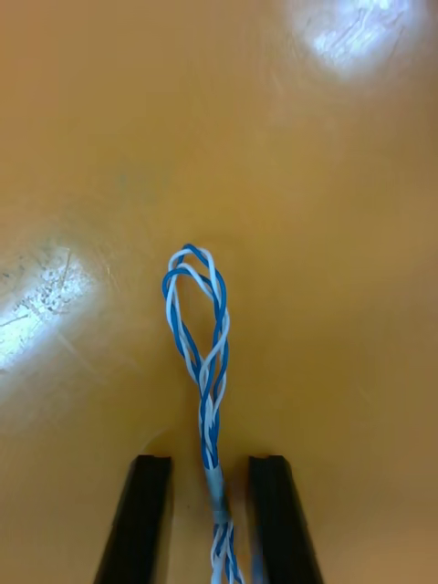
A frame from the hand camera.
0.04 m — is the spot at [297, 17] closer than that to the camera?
Nope.

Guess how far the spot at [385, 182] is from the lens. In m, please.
Around 0.084 m.

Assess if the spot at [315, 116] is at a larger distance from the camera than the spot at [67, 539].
Nope.

